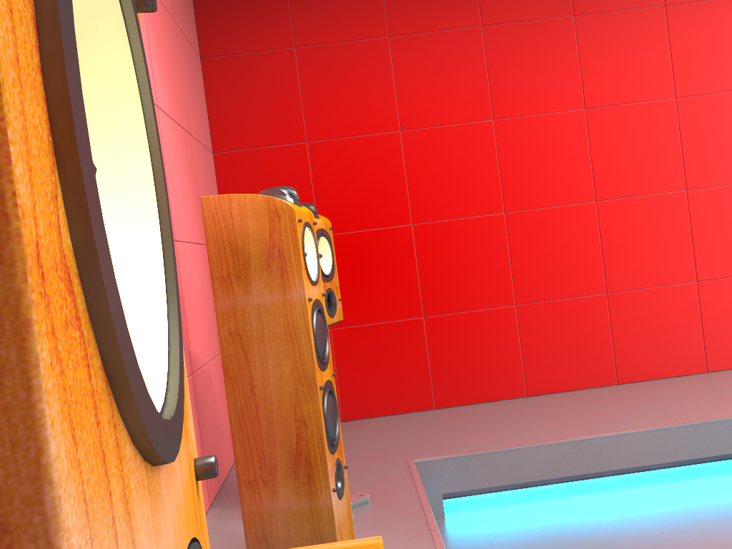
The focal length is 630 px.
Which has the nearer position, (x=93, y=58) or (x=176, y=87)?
(x=93, y=58)

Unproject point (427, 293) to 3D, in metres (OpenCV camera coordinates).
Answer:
(0.33, 0.10, 3.39)

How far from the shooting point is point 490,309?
11.2 ft

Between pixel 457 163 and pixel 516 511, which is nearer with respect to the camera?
pixel 516 511

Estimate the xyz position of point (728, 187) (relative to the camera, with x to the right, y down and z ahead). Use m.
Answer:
(1.96, -0.47, 3.44)

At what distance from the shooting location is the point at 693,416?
8.93 ft

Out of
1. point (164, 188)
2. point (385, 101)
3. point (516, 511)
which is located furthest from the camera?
point (385, 101)

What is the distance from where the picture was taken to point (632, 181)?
135 inches

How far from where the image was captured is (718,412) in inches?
108

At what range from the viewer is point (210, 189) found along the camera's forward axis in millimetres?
3149

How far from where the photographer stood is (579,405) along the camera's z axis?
10.2 feet

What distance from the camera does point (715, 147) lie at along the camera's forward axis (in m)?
3.43

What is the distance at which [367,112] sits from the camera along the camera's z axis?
3.36m

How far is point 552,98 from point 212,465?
11.4ft

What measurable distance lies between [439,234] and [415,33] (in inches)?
42.3

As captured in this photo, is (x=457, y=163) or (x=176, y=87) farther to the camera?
(x=457, y=163)

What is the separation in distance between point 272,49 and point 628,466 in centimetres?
263

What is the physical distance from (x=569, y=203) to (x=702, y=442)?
4.48 ft

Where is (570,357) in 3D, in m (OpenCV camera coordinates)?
(1.10, 0.45, 3.42)

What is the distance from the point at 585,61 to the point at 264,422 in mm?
2785

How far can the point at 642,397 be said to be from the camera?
10.3 ft

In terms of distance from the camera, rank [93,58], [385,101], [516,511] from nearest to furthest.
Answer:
1. [93,58]
2. [516,511]
3. [385,101]

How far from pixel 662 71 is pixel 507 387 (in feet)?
6.22
